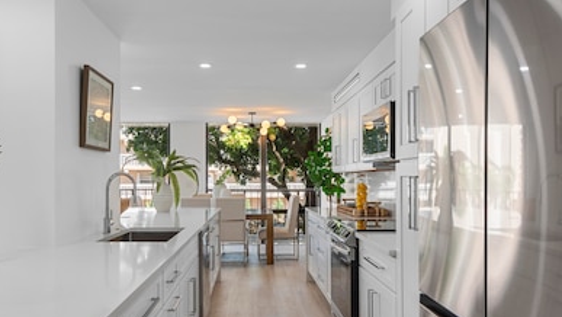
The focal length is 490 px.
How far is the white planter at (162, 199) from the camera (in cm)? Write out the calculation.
Edge pixels: (162, 182), (162, 212)
True size ≈ 30.2 cm
Apparent size = 212 - 182 = 30 px
Distance = focal length × true size / apparent size = 490 × 30.2 / 30 = 493.3 cm
